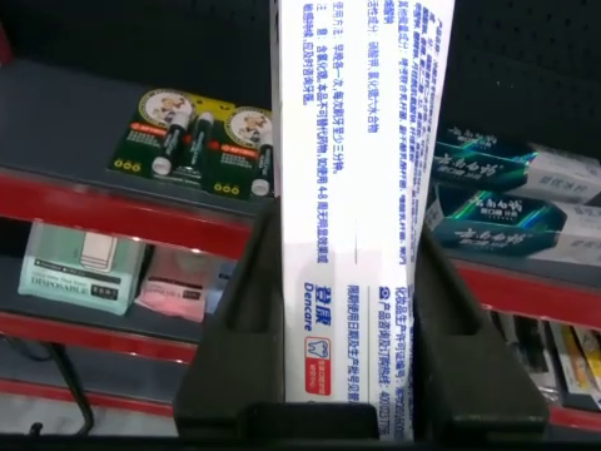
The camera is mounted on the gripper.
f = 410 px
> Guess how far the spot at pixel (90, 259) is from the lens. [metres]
0.672 meters
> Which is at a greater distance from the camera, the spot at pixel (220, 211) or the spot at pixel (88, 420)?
The spot at pixel (88, 420)
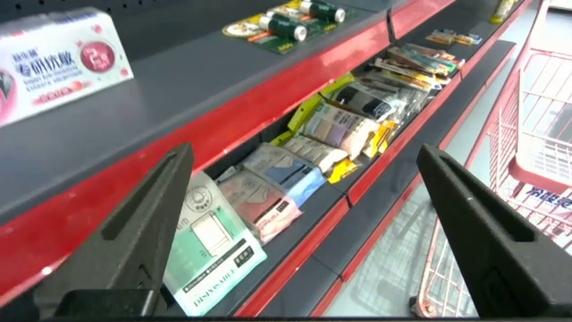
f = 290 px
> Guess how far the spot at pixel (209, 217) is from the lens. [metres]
0.558 meters
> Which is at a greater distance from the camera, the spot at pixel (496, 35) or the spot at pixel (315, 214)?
The spot at pixel (496, 35)
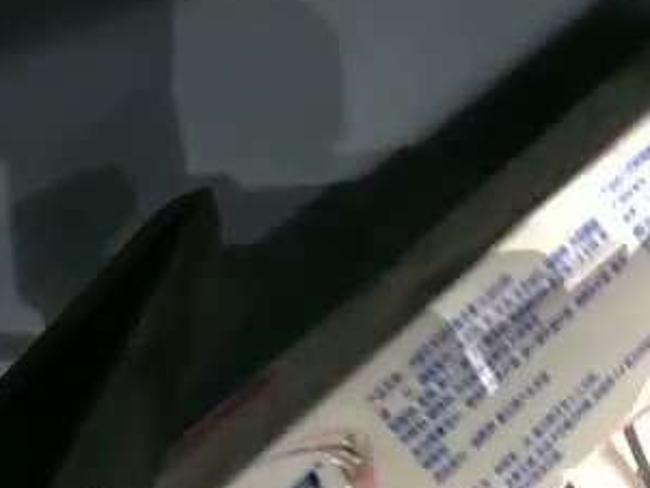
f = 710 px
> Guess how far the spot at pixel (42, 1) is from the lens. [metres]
0.165 meters
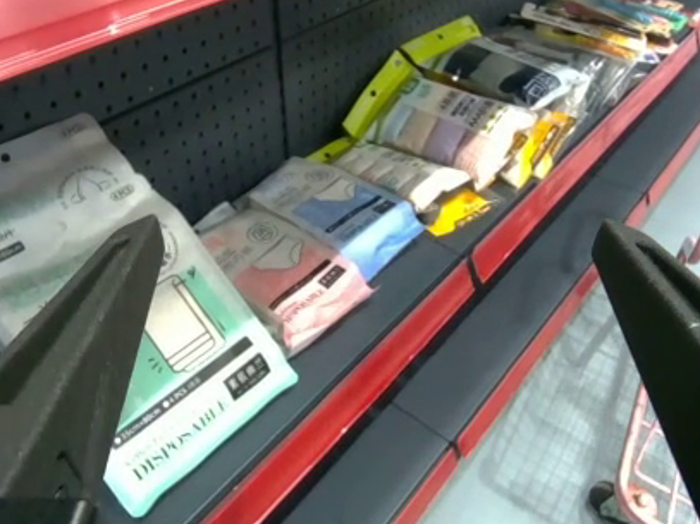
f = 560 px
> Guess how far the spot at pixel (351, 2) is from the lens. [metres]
0.753 meters
